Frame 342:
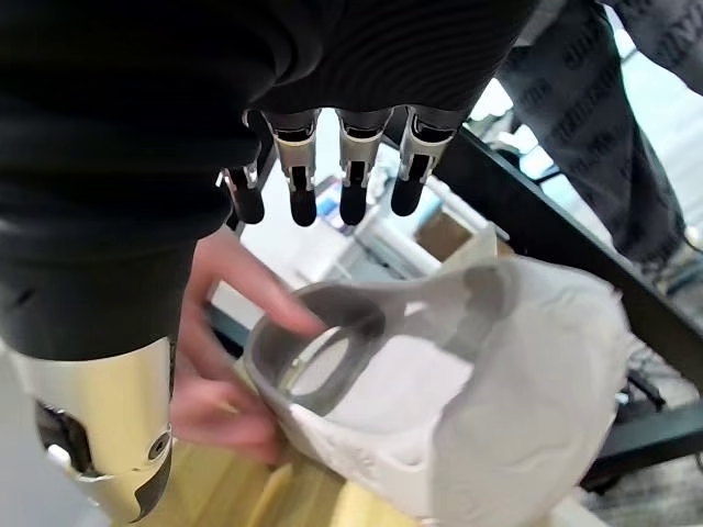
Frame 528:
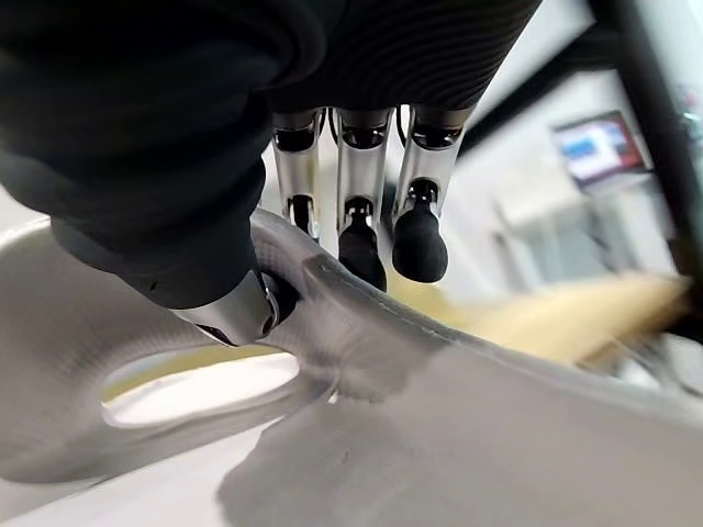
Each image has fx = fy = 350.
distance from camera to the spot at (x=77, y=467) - 138 millimeters.
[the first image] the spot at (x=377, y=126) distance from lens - 127 millimeters.
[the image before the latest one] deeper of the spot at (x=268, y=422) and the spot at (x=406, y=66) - The spot at (x=268, y=422).
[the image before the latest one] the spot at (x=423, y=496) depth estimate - 116 millimeters.
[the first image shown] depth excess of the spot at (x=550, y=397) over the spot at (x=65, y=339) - 56 millimeters.
